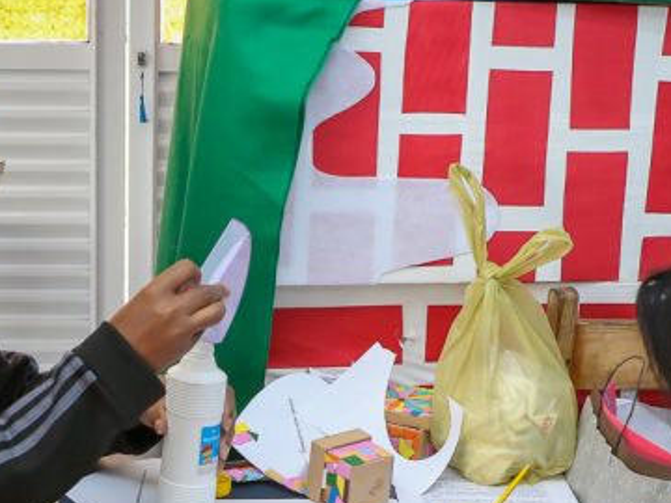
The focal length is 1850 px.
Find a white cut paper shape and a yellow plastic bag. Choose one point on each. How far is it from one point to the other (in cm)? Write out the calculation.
White cut paper shape: at (336, 414), depth ≈ 179.0 cm
Yellow plastic bag: at (504, 362), depth ≈ 176.6 cm
Gap in the image plane ≈ 16.6 cm
Depth gap = 179.0 - 176.6 = 2.4 cm
Distance = sqrt(gap in the image plane^2 + depth gap^2) = sqrt(16.6^2 + 2.4^2) = 16.8 cm
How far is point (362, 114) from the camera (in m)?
1.874
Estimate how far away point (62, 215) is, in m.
2.363
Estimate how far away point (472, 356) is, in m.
1.775
